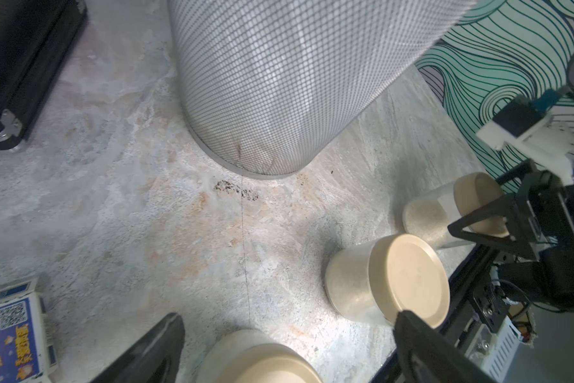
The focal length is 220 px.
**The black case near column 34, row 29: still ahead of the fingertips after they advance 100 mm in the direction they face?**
Yep.

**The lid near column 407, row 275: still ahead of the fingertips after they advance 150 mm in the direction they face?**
Nope.

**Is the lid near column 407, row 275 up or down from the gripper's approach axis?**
Down.

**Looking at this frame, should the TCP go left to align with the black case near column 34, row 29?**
Yep.

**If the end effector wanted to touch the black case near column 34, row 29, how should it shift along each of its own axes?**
Left 242 mm, up 128 mm and forward 186 mm.

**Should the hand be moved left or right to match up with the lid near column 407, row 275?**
right

